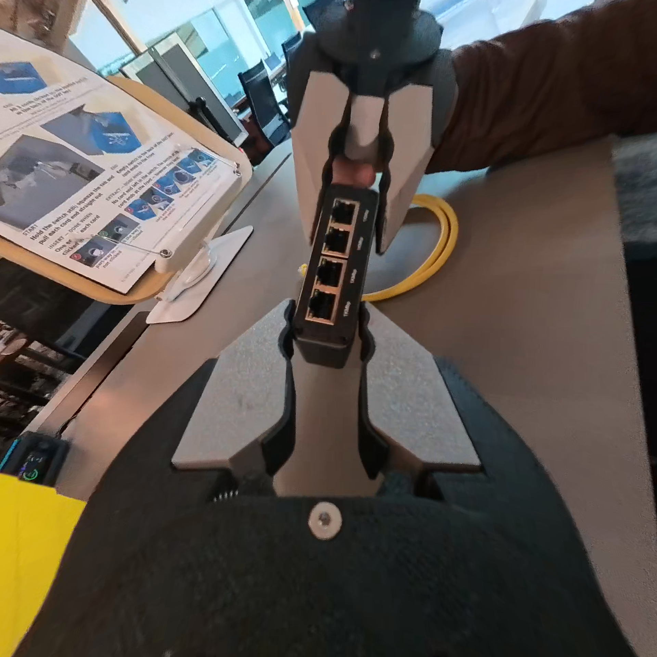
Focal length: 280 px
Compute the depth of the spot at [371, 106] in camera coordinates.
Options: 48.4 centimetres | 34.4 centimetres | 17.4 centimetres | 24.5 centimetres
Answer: 17.4 centimetres
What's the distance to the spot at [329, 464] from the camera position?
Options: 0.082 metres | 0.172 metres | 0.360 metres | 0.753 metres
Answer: 0.172 metres
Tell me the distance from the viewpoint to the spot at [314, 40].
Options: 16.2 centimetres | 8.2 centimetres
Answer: 16.2 centimetres
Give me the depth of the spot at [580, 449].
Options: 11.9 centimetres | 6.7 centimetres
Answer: 11.9 centimetres
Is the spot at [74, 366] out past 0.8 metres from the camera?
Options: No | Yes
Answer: Yes
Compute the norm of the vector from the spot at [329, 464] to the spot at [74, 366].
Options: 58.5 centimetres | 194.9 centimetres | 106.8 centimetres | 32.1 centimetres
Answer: 194.9 centimetres
